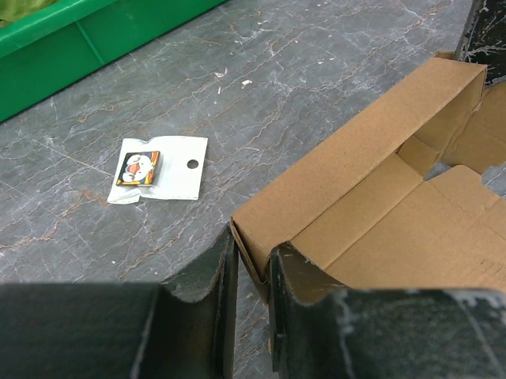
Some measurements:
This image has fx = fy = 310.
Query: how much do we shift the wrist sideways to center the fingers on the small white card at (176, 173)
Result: 5.2 centimetres to the left
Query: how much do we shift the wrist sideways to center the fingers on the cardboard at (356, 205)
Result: 6.5 centimetres to the right
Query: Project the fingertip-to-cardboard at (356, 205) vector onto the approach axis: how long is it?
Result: 3.8 centimetres
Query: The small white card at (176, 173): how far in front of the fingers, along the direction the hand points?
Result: 6.3 centimetres
